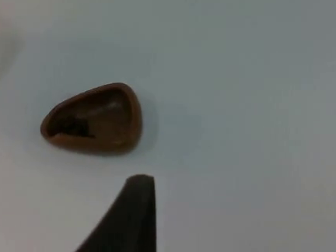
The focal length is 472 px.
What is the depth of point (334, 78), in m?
0.500
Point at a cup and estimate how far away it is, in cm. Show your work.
Position in the image: (93, 118)
Opposite edges: (44, 118), (142, 118)
Size in the image = 142 - 44 = 98 px
Real size ≈ 9.4 cm
Depth = focal length × real size / size in the image = 472 × 9.4 / 98 = 45.3 cm
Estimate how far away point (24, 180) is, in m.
0.430
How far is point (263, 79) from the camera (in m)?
0.501
